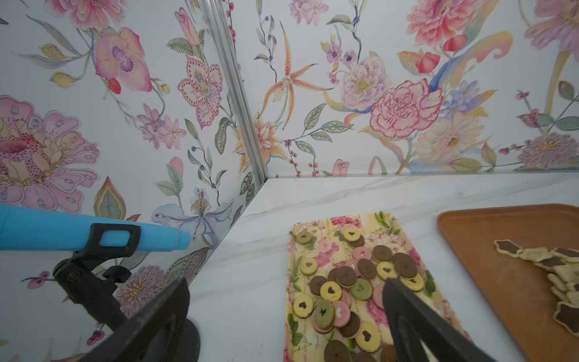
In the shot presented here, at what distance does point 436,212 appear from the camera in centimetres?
40.2

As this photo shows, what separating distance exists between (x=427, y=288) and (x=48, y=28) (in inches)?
23.96

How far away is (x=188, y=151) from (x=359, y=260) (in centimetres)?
41.8

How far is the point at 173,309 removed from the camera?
0.084m

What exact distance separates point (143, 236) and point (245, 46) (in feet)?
1.679

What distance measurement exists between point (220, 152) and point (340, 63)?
382 millimetres

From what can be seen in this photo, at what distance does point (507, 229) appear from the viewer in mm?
335

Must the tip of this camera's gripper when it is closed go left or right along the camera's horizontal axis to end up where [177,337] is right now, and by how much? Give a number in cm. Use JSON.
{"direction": "left", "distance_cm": 4.7}

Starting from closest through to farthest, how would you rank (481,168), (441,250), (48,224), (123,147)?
(48,224) < (441,250) < (123,147) < (481,168)

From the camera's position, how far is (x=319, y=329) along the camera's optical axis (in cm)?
26.2

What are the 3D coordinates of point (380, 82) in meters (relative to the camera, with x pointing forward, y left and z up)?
(0.495, -0.229, 0.213)

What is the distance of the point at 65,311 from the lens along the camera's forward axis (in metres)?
0.284

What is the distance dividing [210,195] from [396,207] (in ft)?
1.470

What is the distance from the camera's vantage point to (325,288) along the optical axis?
29.5cm

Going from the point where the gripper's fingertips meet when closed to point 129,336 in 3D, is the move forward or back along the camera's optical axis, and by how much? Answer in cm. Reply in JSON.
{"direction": "back", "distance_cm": 3.2}

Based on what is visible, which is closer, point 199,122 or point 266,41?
point 199,122

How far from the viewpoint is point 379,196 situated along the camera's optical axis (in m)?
0.483

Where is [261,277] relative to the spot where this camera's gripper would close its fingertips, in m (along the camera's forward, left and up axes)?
(0.266, 0.045, -0.118)

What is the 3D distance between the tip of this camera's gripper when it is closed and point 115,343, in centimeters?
6.2

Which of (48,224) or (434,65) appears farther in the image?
(434,65)

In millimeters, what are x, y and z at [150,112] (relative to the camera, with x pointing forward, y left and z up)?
(393, 265, 116)

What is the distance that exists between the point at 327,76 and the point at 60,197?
55.7cm

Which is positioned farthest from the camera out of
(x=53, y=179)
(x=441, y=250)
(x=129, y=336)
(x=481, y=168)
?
(x=481, y=168)

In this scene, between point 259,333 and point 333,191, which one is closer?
point 259,333

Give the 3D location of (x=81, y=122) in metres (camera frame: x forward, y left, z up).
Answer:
(0.302, 0.306, 0.075)

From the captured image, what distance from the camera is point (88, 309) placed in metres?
0.221

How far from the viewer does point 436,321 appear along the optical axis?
68 mm
